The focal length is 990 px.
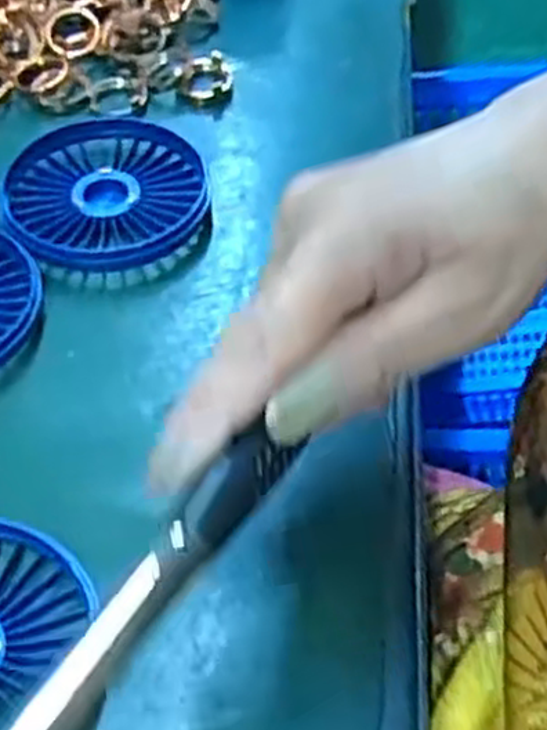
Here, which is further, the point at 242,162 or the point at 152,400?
the point at 242,162

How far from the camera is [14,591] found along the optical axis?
303mm

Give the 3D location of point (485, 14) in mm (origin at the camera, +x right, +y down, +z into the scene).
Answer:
(346, -575, 1746)

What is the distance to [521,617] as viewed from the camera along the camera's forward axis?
0.812 feet

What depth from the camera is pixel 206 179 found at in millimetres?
431

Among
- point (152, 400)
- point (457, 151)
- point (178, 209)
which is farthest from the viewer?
point (178, 209)

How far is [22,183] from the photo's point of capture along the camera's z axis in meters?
0.422

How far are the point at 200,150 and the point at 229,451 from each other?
0.237 metres

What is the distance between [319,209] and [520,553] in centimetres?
10.2

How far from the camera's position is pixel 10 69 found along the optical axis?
0.471 m

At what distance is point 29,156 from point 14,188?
0.074 feet

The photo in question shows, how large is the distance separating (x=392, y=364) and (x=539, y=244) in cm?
4.9

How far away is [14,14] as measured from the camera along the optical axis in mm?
472

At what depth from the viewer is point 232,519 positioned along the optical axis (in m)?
0.240

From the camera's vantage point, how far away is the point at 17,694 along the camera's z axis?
0.936 feet

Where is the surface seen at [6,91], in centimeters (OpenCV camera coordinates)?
(-12.5, -12.7, 46.5)

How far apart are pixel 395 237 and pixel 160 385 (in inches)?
5.65

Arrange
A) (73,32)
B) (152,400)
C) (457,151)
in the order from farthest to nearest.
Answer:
(73,32) > (152,400) > (457,151)

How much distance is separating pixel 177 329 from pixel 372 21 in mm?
224

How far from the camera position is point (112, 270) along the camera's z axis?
0.395 m

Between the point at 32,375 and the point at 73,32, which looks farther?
the point at 73,32

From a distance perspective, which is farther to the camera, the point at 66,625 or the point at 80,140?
the point at 80,140

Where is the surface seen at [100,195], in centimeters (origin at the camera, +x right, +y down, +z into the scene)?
(-7.4, -7.1, 42.2)
